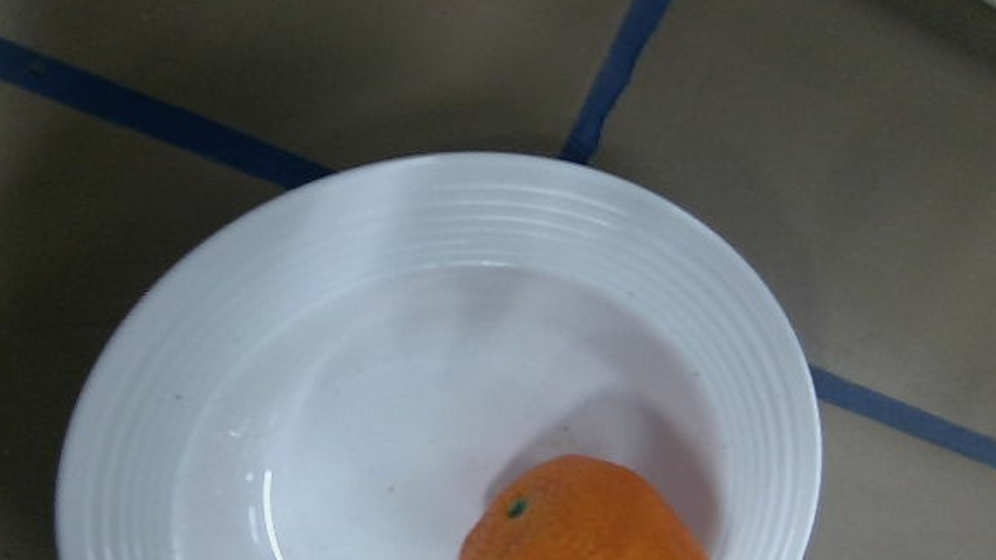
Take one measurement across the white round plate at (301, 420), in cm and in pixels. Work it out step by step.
True size ≈ 21.4 cm
Edges: (64, 446), (818, 446)
Apparent size = 818 − 64 = 754 px
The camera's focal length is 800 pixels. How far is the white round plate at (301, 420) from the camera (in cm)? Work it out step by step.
Distance = focal length × true size ÷ apparent size = 800 × 21.4 ÷ 754 = 22.7 cm
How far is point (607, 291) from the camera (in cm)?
22.2
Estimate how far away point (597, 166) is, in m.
0.23
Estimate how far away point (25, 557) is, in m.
0.25
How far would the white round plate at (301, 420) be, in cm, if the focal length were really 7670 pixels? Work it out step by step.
Distance = focal length × true size ÷ apparent size = 7670 × 21.4 ÷ 754 = 217.7 cm
